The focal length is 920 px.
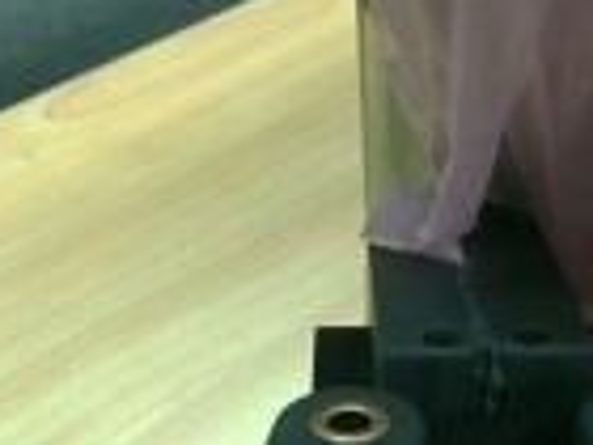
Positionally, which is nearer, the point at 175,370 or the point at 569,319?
the point at 569,319

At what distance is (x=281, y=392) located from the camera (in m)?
0.25

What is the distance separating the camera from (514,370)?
83mm

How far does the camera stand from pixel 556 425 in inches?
3.27

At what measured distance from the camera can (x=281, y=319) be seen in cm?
26.8

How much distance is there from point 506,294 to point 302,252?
0.644 ft

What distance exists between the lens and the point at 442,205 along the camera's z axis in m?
0.10

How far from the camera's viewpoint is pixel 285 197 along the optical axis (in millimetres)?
305

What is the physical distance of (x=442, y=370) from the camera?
0.277 ft

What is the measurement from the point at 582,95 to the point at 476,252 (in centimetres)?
2.2

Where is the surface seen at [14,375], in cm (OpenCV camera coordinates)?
(-7.6, 4.2, 25.4)

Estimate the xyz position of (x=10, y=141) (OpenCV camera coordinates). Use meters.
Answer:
(-0.096, -0.027, 0.324)

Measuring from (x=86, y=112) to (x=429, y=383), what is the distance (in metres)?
0.27

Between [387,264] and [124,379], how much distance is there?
168 mm

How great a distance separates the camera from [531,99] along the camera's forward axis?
104 millimetres

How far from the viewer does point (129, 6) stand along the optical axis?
5.206 feet

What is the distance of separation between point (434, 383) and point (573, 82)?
3.9 cm

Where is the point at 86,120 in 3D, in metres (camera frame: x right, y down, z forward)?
(-0.072, -0.035, 0.332)
